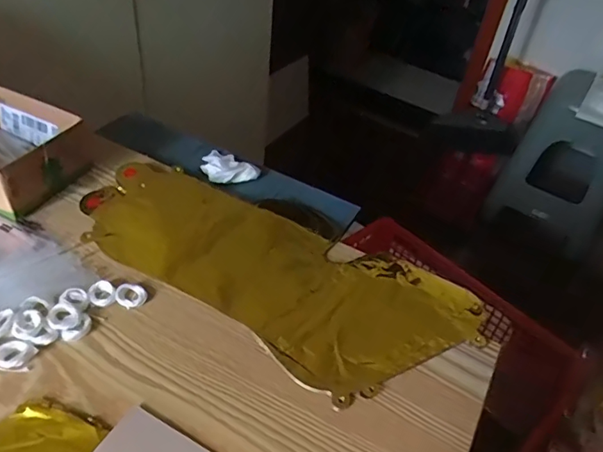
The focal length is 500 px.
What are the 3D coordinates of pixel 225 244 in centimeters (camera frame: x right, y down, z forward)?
(-8.5, 2.0, 55.3)

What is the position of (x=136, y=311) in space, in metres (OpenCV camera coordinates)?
(-0.161, 0.084, 0.487)

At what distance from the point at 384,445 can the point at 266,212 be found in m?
0.305

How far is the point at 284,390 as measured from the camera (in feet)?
1.436

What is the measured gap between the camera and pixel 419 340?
48.4cm

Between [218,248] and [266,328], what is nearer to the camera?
[266,328]

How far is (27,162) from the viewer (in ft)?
1.783

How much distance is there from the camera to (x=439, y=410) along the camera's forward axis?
1.440 feet

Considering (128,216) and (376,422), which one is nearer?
(376,422)

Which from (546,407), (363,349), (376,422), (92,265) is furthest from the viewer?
(546,407)

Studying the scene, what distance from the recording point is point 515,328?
2.933 feet

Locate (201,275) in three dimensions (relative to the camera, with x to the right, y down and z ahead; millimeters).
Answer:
(-106, 53, 528)

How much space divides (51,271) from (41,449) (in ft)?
0.618

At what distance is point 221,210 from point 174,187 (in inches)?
2.84

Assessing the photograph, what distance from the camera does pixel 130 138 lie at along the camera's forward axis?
98.0cm

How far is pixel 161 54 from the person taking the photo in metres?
1.306

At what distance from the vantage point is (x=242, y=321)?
49.0 centimetres

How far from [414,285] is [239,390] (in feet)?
0.751

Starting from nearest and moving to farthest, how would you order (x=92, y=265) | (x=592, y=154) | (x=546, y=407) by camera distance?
1. (x=92, y=265)
2. (x=546, y=407)
3. (x=592, y=154)

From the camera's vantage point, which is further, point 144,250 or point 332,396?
point 144,250

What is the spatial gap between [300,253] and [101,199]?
0.251m

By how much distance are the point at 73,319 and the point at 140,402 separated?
0.109 metres

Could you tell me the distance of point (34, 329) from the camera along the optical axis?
0.449 metres
